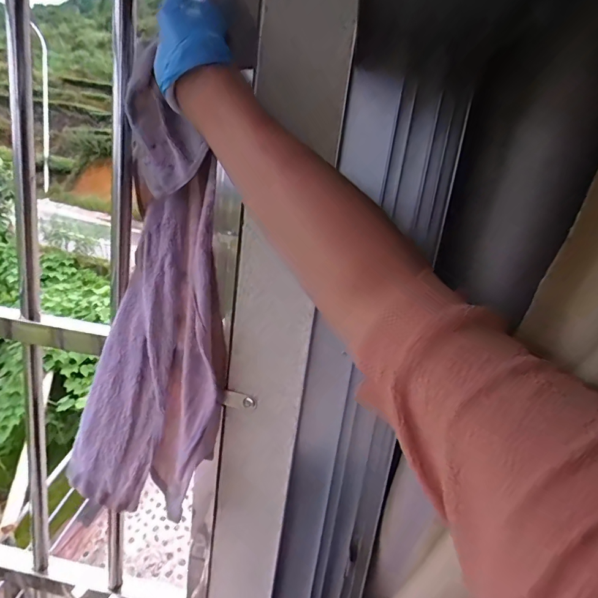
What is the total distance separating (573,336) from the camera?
0.223 m

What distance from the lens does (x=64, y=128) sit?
1.937 feet

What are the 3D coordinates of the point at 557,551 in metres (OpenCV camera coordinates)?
(0.102, 0.100, 0.155)

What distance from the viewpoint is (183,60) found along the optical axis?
1.014ft

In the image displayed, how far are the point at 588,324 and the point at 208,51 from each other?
1.060ft

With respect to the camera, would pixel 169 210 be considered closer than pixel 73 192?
Yes

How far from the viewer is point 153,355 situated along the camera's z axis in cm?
44.5

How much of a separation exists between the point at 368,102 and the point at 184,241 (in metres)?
0.249

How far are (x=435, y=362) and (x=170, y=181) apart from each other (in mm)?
340

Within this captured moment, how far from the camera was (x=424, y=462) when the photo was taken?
234mm

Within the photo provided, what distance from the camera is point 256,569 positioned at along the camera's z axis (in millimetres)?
529

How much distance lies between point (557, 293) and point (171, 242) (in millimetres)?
376

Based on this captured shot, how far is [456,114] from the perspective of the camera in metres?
0.352

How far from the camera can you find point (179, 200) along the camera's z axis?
452mm

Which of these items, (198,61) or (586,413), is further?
(198,61)

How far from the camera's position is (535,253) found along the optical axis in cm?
30.7

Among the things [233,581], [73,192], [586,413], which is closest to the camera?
[586,413]

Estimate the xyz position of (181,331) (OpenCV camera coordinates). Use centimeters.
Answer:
(-13.7, 3.8, 45.7)

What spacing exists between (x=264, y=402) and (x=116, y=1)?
445 millimetres

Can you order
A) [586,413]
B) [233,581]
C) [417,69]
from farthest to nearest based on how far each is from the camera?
[233,581], [417,69], [586,413]

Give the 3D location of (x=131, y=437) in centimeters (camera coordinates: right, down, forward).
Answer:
(-19.9, 16.4, 46.5)

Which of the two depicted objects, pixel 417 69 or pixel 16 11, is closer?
pixel 417 69

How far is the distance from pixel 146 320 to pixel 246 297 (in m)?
0.117
